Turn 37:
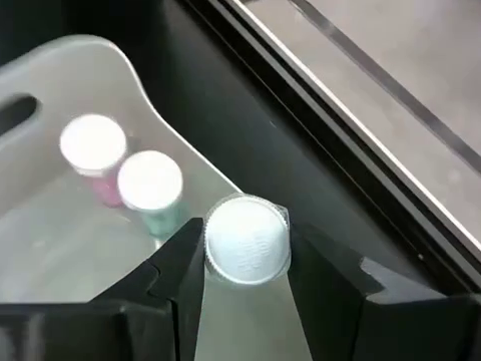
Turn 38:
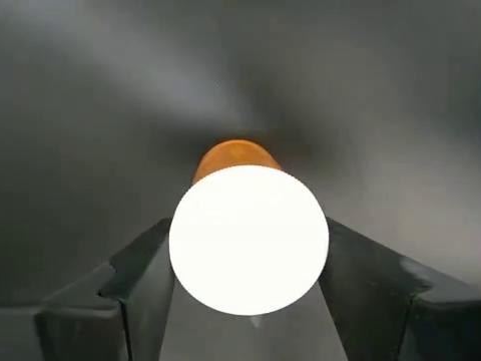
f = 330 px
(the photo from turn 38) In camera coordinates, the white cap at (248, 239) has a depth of 0.093 m.
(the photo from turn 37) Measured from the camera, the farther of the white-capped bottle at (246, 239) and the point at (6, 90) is the point at (6, 90).
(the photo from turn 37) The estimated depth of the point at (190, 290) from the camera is 0.075 m.
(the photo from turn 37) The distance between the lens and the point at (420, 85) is 1.358 m.
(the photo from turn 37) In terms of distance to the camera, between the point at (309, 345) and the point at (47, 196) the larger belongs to the point at (47, 196).
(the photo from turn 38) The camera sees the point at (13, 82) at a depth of 0.177 m.
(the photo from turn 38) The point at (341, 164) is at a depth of 0.174 m.
